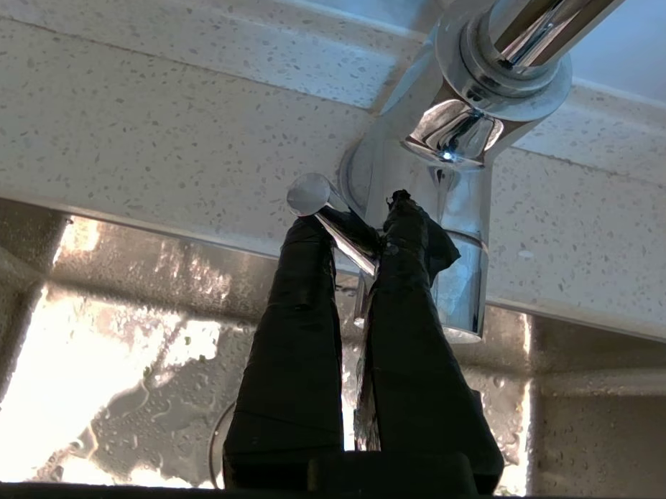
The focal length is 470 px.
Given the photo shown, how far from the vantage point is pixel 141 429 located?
0.378 m

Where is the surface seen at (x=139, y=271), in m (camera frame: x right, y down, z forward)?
(-0.126, 0.015, 0.299)

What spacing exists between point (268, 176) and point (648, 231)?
206 millimetres

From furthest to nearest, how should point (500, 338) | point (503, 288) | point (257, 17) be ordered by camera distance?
point (500, 338)
point (503, 288)
point (257, 17)

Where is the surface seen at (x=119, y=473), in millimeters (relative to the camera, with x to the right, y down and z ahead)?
(-175, 184, 369)

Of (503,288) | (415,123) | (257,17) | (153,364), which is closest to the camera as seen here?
(415,123)

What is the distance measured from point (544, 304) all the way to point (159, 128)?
211mm

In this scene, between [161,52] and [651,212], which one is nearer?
[161,52]

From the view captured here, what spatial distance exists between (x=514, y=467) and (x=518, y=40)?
41.6 cm

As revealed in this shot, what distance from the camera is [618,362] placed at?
12.84 inches

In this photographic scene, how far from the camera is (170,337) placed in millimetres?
395

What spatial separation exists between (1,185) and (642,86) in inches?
11.42

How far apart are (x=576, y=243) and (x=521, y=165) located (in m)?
0.049

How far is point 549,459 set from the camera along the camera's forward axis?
1.366 feet

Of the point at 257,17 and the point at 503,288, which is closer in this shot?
the point at 257,17

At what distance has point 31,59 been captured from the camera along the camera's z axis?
8.45 inches

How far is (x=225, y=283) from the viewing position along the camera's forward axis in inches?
11.39

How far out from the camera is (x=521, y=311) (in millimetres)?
245

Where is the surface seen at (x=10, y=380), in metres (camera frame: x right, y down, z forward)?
(-0.264, 0.108, 0.363)

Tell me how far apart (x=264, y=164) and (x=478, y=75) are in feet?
0.402

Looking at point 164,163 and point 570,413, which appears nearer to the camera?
point 164,163

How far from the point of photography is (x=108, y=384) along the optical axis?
37.9cm

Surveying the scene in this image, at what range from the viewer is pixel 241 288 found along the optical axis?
0.302 meters
